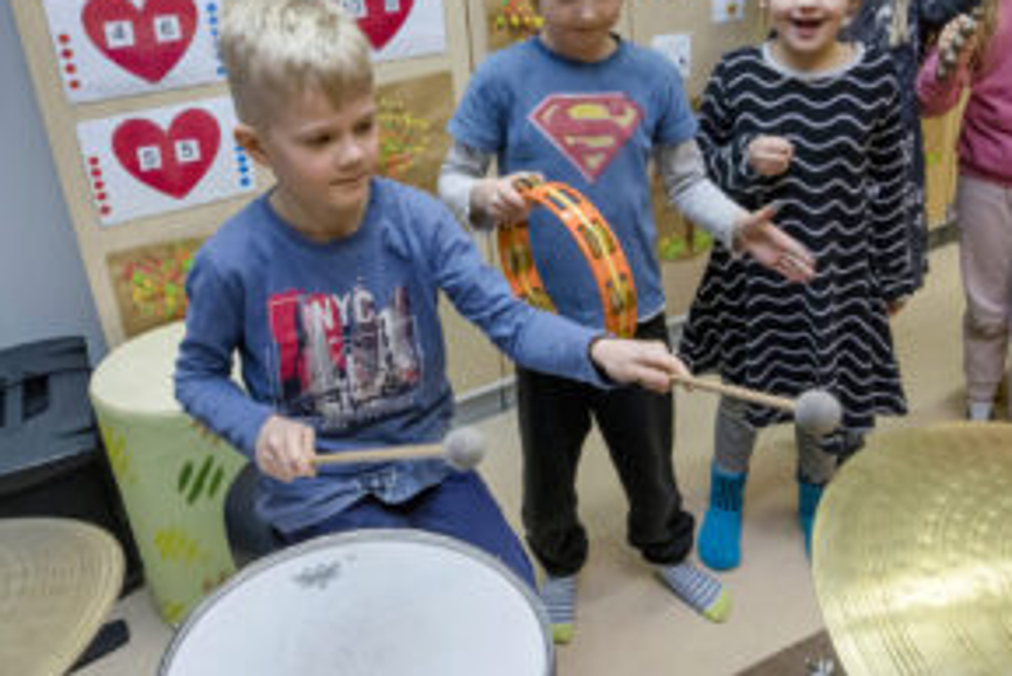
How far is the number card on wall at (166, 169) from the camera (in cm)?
177.0
